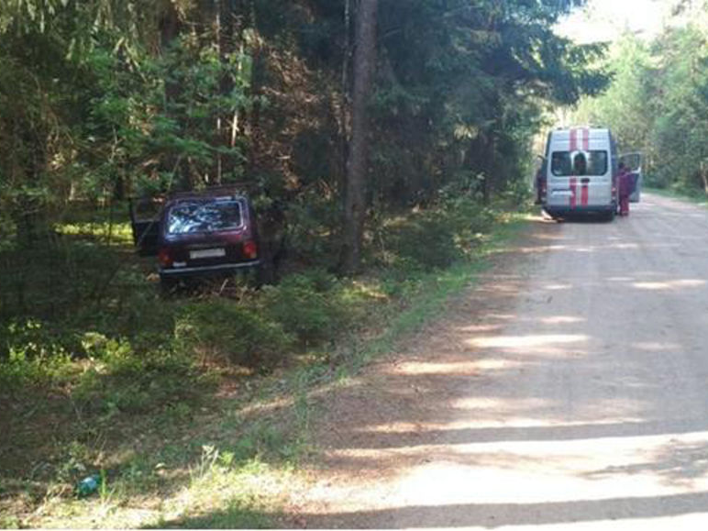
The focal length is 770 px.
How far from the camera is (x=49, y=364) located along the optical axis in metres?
9.89

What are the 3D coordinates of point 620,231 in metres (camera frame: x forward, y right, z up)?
(21.18, 7.28, 0.93)

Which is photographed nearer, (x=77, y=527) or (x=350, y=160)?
(x=77, y=527)

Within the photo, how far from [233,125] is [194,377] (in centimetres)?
785

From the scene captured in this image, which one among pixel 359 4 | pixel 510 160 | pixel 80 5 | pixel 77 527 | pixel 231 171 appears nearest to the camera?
pixel 77 527

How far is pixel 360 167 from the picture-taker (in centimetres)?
1440

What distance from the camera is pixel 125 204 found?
49.3 feet

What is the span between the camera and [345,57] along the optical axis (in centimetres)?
1689

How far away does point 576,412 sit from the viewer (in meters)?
6.65

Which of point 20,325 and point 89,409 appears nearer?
point 89,409

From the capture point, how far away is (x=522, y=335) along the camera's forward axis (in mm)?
9502

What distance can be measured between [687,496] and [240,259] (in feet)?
29.9

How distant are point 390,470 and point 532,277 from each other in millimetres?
8706

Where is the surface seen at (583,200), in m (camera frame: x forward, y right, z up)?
(23.73, 7.03, 1.99)

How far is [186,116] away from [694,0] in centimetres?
4171

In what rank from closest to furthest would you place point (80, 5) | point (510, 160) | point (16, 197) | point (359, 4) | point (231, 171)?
point (80, 5) → point (16, 197) → point (359, 4) → point (231, 171) → point (510, 160)

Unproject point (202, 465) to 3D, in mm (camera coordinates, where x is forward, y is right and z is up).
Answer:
(5850, -1146, -1510)

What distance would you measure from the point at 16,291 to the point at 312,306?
470 centimetres

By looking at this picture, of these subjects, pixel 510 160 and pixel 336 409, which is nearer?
pixel 336 409

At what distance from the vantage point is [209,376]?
9.44m

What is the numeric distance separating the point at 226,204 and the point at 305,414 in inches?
274

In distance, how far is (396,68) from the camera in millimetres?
18220

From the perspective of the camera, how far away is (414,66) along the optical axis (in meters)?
18.2
